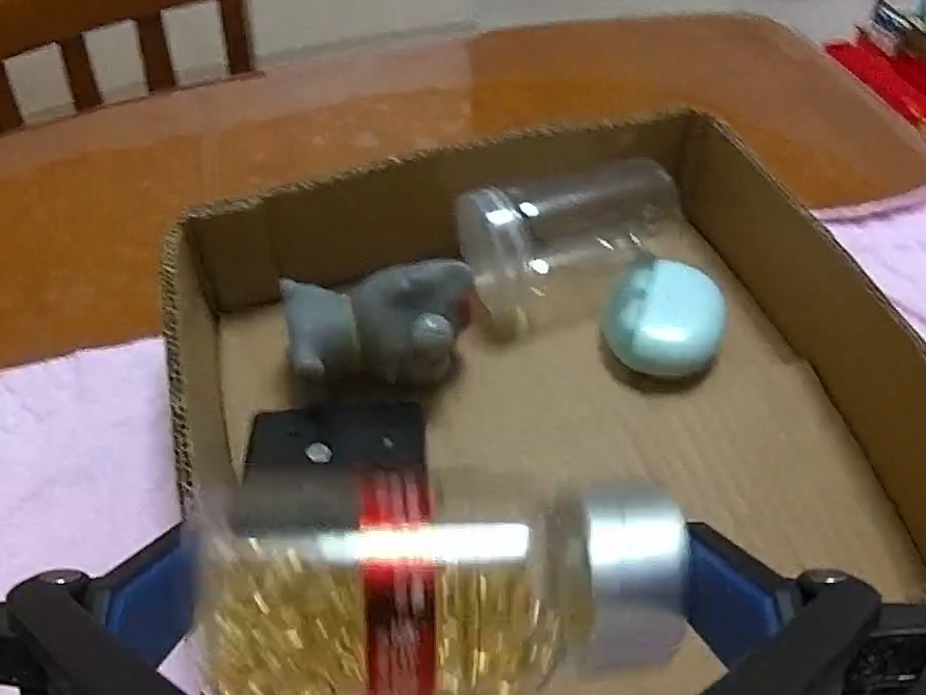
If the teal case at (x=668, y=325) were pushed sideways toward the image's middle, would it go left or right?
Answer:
Left.
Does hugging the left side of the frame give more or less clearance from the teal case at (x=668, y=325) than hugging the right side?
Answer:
More.
